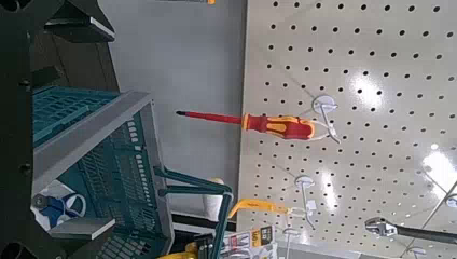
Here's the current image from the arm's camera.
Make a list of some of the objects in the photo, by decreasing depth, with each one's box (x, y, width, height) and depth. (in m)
white pegboard hook: [283, 228, 17, 31]; 0.569 m
white pegboard hook: [294, 175, 21, 55]; 0.477 m
teal plastic basket: [33, 86, 134, 173]; 0.389 m
white pegboard hook: [313, 95, 28, 49]; 0.386 m
blue plastic object: [40, 193, 39, 35]; 0.338 m
red screwdriver: [177, 111, 138, 29]; 0.329 m
blue plastic object: [32, 86, 87, 61]; 0.277 m

